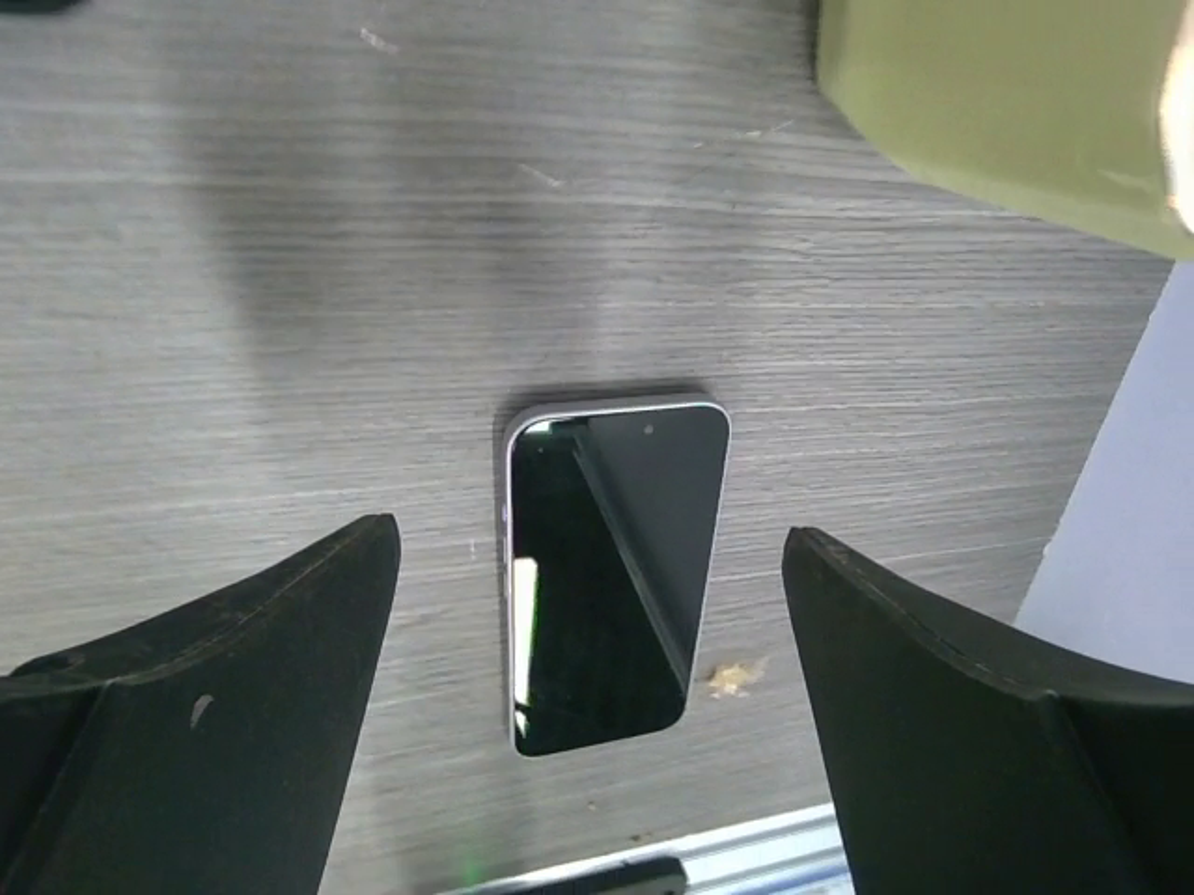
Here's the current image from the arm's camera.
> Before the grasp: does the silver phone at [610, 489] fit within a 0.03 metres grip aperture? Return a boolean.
False
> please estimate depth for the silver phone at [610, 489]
22.9 centimetres.
